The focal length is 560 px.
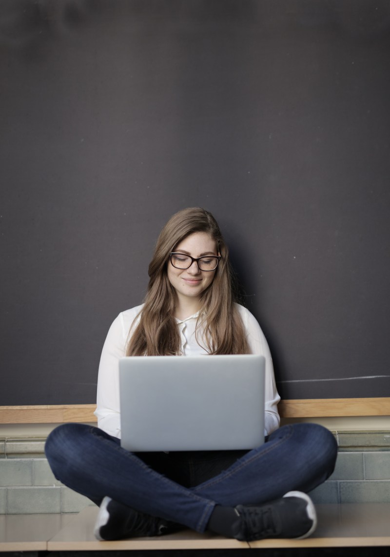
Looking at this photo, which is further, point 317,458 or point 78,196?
point 78,196

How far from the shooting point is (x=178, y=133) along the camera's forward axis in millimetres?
2441

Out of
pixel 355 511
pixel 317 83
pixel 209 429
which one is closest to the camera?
pixel 209 429

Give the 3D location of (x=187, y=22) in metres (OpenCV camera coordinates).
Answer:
(-0.03, -1.12, 2.47)

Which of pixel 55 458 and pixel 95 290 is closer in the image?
pixel 55 458

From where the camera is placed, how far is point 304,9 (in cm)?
247

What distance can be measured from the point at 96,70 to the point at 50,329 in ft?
3.75

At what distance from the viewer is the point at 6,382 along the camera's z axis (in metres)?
2.36

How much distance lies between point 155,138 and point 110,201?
338 millimetres

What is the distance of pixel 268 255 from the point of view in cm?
239

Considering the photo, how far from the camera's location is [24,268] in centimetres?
240

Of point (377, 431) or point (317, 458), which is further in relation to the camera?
point (377, 431)

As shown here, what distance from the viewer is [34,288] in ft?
7.87

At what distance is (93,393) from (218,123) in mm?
1268

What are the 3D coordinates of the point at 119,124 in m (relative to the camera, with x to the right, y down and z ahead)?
(-0.33, -0.67, 2.45)

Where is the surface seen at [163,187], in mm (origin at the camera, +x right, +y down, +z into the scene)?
(-137, -391, 2416)

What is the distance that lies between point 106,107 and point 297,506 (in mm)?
1776

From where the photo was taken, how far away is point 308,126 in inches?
95.8

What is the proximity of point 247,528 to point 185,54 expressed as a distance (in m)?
1.91

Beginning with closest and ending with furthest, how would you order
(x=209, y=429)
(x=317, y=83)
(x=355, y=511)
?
(x=209, y=429)
(x=355, y=511)
(x=317, y=83)

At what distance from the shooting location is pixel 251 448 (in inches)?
62.0

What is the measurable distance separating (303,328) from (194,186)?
76cm

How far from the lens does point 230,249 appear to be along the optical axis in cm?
241
